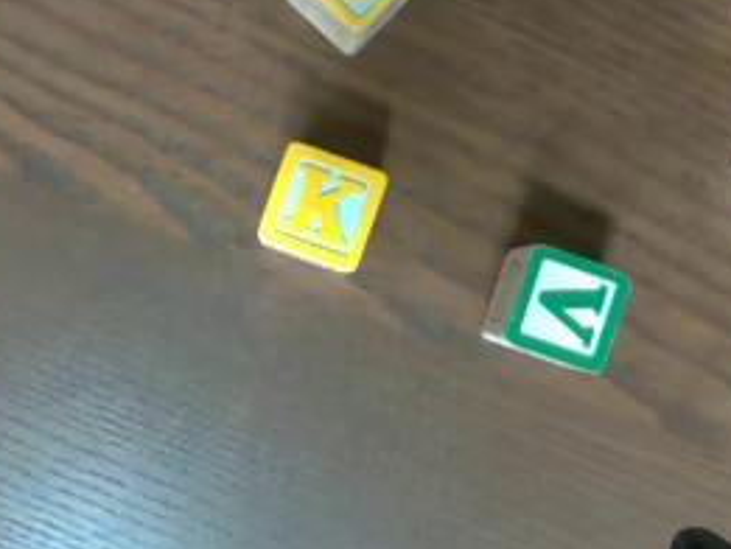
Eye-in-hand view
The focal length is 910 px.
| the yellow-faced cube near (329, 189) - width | 3.0 cm |
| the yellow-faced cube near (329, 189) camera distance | 26.0 cm |
